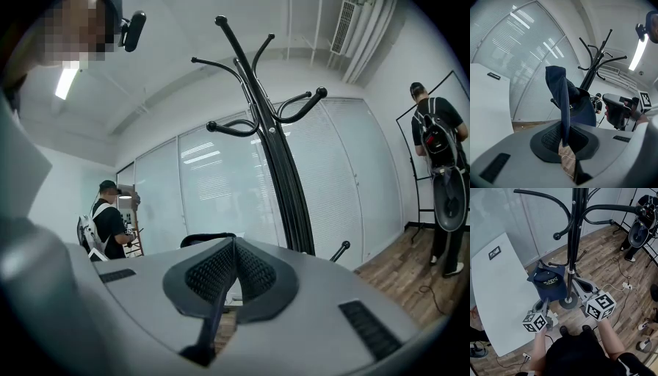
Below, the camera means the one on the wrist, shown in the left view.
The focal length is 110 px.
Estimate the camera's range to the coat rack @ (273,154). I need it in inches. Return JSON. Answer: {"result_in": 7.8}
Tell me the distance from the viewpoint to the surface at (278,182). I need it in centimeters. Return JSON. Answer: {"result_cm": 20.5}
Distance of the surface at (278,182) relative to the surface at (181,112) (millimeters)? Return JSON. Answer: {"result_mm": 2016}
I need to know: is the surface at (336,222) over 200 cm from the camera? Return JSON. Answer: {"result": false}
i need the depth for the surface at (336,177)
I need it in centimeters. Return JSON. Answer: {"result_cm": 97.3}
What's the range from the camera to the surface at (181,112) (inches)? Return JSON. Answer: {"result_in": 60.0}
